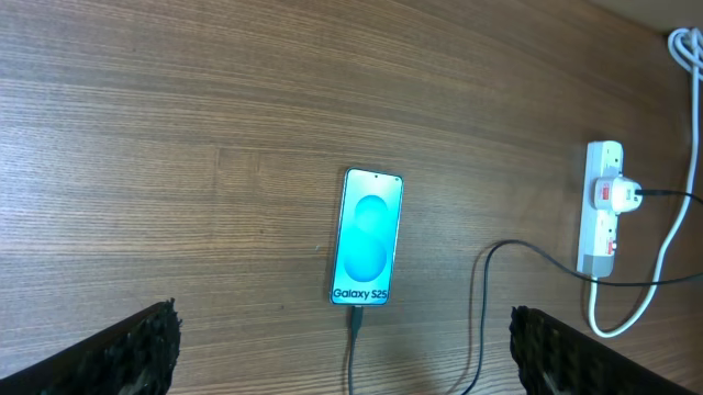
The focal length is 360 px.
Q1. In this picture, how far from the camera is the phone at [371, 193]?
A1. From the lens, the phone at [371, 193] is about 15.3 inches away.

